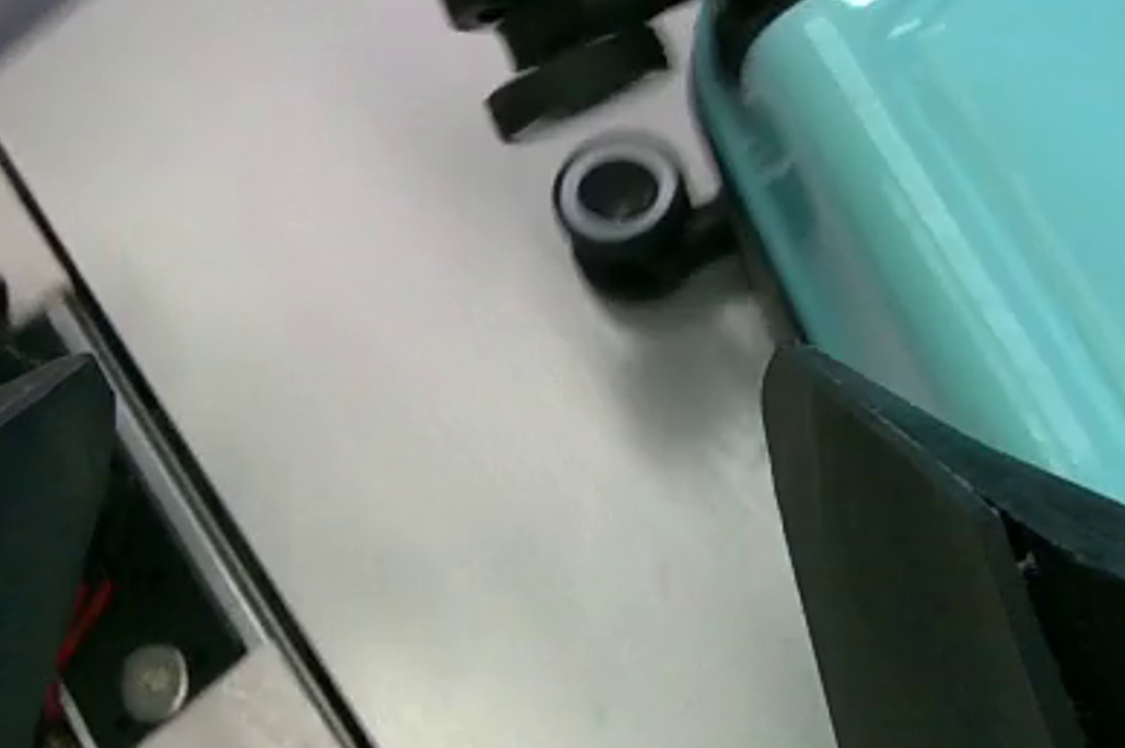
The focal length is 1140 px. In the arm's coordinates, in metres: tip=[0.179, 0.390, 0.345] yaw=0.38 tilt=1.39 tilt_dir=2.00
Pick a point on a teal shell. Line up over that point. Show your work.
Teal shell: pixel (1080, 47)
Spot straight below the gripper: (673, 681)
Gap right in the picture: about 0.120 m
Gap up in the picture: about 0.094 m
Picture right, in the arm's axes = (cos(yaw), sin(yaw)) = (cos(0.38), sin(0.38)) = (0.929, 0.371)
Picture up, in the arm's axes = (-sin(yaw), cos(yaw)) = (-0.371, 0.929)
Move = gap right * picture right + gap up * picture up = 0.120 * (0.929, 0.371) + 0.094 * (-0.371, 0.929) = (0.077, 0.132) m
New position = tip + move = (0.179, 0.390) + (0.077, 0.132) = (0.256, 0.522) m
Length of the move = sqrt(0.077^2 + 0.132^2) = 0.153 m
Already lined up (within 0.02 m)? 0.153 >= 0.02, so no
